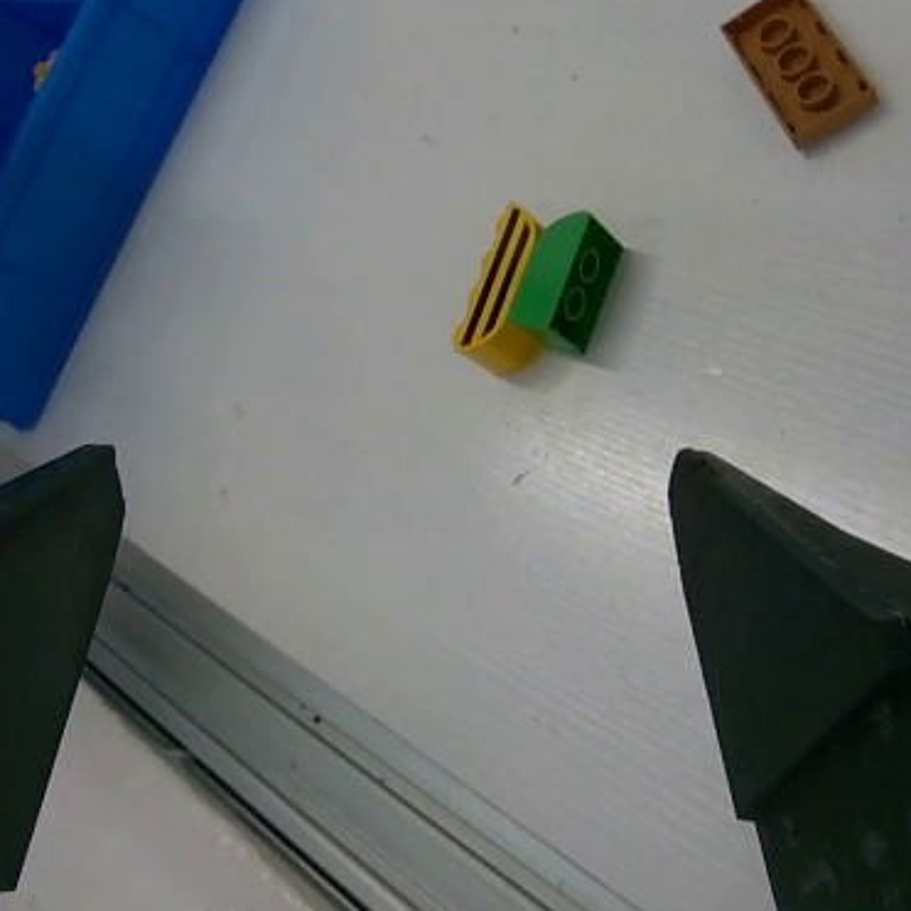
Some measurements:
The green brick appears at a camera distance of 0.356 m.
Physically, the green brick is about 0.049 m in length.
